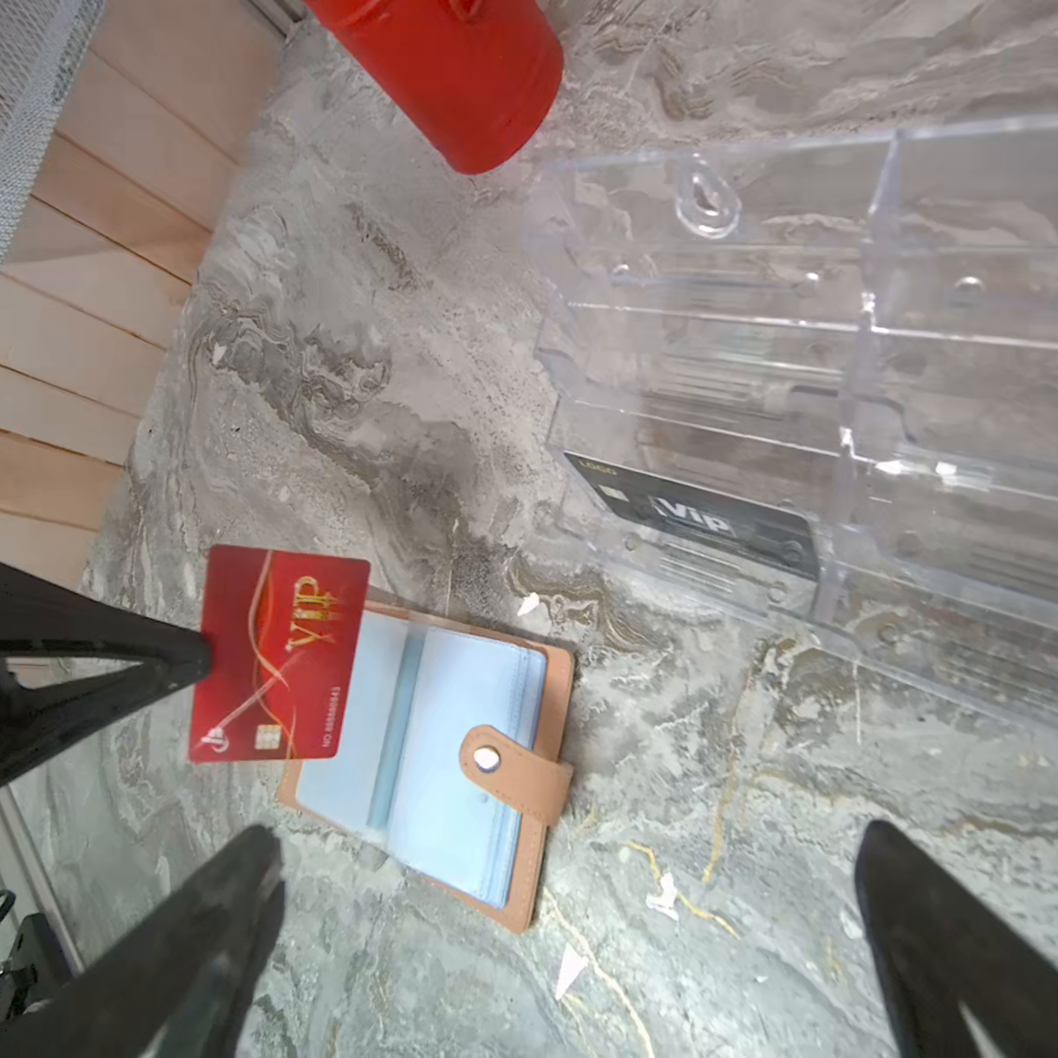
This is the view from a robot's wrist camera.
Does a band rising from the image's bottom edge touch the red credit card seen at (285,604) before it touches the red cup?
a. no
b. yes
b. yes

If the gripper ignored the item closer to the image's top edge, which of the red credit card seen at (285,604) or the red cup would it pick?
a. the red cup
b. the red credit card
b. the red credit card

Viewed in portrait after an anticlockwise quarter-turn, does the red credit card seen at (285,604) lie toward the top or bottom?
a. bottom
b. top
a. bottom

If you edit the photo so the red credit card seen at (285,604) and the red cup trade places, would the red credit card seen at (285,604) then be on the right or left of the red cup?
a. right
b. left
a. right

